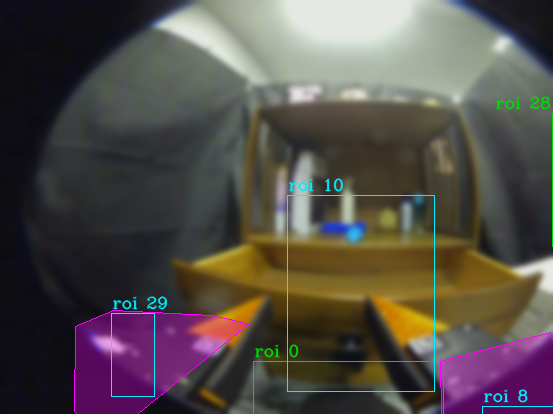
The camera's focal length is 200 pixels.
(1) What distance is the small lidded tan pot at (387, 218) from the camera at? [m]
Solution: 0.529 m
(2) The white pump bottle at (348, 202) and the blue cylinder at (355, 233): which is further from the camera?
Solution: The white pump bottle
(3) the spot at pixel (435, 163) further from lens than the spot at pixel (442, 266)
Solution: Yes
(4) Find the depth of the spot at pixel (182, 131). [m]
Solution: 0.922 m
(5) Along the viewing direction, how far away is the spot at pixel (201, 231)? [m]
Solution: 0.972 m
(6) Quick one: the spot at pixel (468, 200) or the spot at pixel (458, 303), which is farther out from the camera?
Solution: The spot at pixel (468, 200)
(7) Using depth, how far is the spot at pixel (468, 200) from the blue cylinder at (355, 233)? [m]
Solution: 0.287 m
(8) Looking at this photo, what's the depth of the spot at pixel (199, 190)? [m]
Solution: 1.004 m
